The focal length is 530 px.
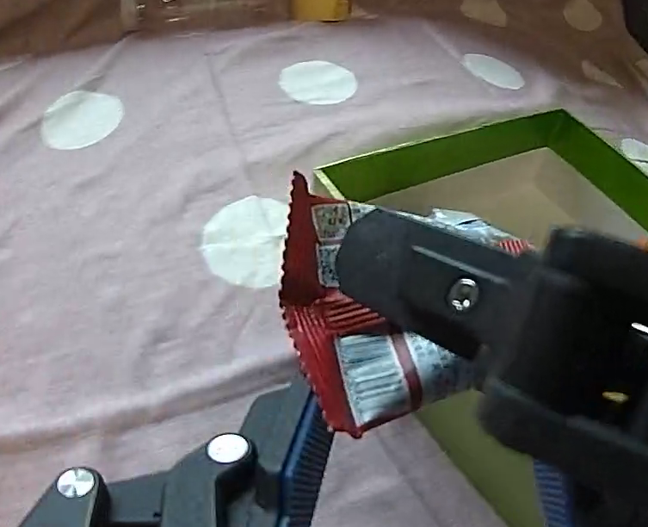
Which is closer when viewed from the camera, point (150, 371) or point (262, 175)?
point (150, 371)

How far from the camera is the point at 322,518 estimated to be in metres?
0.210

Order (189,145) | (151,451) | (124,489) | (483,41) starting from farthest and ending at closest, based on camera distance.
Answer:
(483,41) → (189,145) → (151,451) → (124,489)

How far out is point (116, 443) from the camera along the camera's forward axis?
223 millimetres

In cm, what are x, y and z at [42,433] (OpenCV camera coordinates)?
(-13.9, 8.2, 21.9)

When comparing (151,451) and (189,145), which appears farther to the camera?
(189,145)

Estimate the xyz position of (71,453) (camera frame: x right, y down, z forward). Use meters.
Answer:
(-0.121, 0.088, 0.216)

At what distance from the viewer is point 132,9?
47.6 cm

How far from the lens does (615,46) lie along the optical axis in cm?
65.1

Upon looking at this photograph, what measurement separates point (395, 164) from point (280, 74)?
0.207 metres

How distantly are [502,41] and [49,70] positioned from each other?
0.504 metres

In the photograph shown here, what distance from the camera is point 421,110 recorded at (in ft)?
1.394

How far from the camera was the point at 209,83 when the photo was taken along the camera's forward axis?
1.369 ft

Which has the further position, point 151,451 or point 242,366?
point 242,366

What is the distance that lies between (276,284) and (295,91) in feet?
0.655

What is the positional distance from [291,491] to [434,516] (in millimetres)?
160

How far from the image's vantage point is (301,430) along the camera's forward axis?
0.307 feet

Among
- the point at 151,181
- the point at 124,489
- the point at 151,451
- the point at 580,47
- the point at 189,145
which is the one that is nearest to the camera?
the point at 124,489

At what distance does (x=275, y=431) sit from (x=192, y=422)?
158 mm

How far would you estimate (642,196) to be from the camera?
29.5 centimetres

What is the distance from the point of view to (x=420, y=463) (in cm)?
22.9

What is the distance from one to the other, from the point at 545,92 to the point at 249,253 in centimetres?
37.0

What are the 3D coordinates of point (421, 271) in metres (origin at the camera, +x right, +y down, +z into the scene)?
(0.015, 0.001, 0.080)
